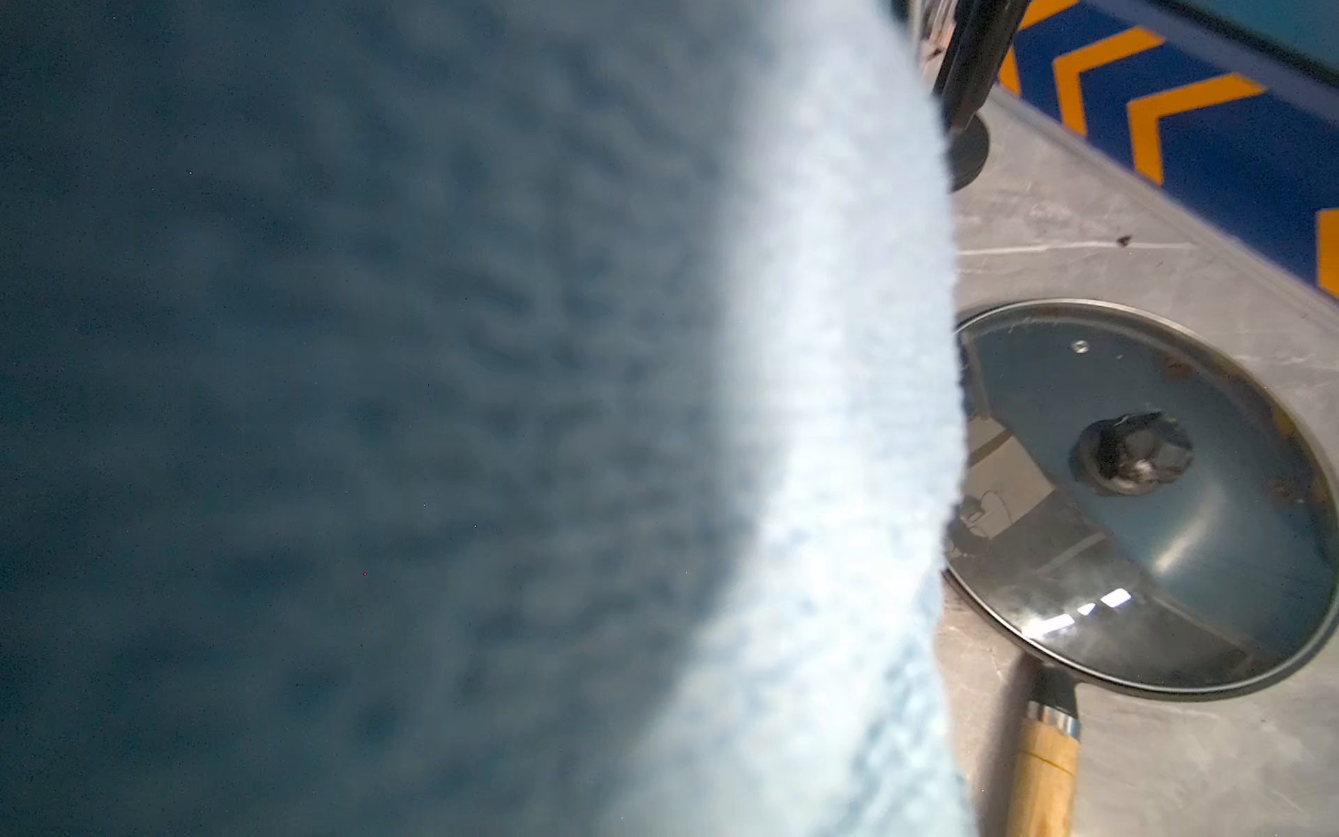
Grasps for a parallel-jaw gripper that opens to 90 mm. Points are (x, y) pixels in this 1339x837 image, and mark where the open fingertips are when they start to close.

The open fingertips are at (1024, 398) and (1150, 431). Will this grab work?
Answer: No

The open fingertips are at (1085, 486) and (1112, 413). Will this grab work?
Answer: Yes

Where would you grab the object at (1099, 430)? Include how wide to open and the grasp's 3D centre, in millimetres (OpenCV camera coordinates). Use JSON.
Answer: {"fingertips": [[1080, 409], [1171, 506]], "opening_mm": 68, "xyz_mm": [295, 27, 294]}

